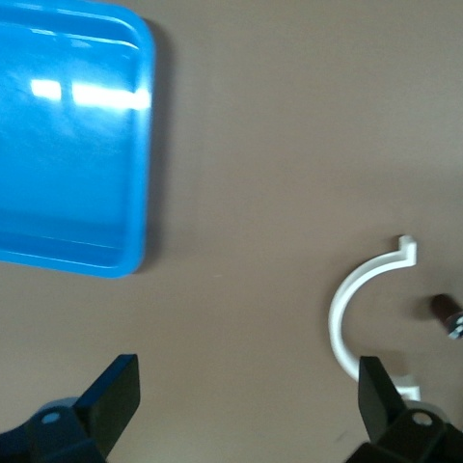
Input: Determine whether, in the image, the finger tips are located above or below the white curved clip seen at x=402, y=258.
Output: below
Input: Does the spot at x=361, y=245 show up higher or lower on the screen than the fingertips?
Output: higher
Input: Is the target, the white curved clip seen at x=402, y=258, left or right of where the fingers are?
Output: right
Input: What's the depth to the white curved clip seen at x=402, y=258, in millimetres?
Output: 389mm
